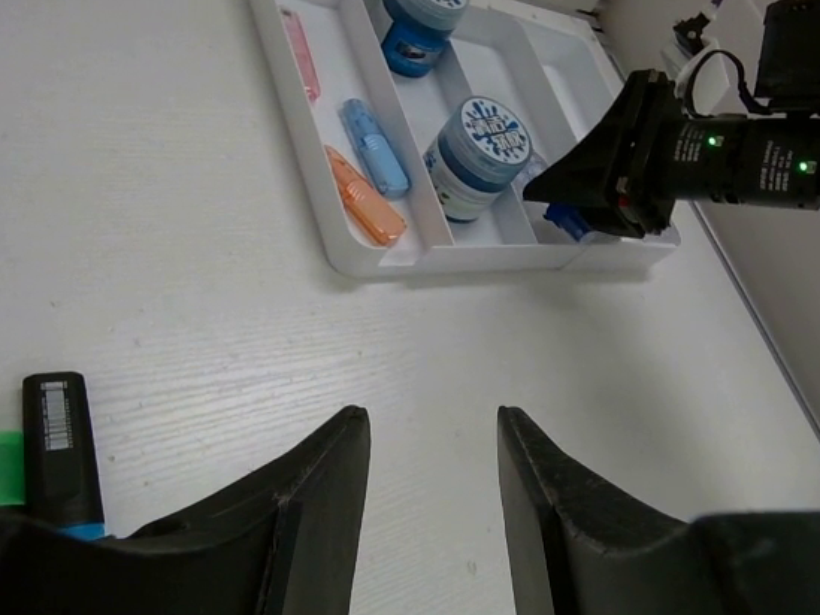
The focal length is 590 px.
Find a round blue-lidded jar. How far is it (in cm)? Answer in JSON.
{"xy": [483, 147], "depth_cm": 40.3}
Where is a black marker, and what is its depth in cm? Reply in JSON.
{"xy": [64, 497], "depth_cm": 24.8}
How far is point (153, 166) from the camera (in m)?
0.350
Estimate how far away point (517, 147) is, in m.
0.423
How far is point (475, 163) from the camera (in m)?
0.407
